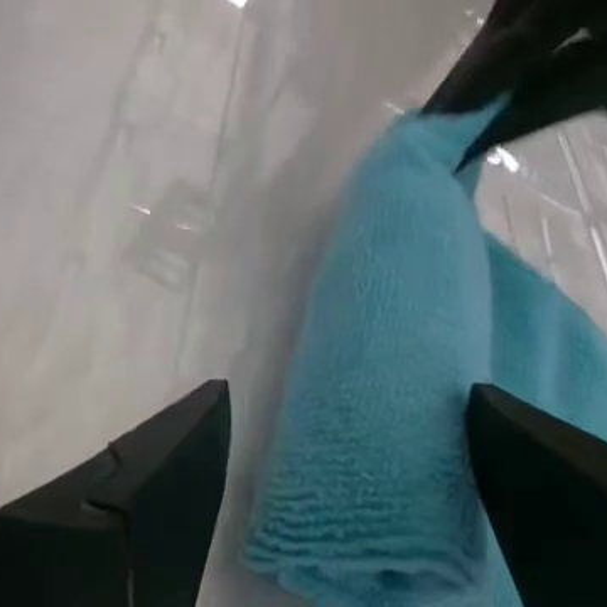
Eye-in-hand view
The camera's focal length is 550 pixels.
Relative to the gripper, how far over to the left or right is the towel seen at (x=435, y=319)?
2.0 cm to the right or so.
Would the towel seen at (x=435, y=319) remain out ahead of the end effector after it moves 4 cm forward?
nope
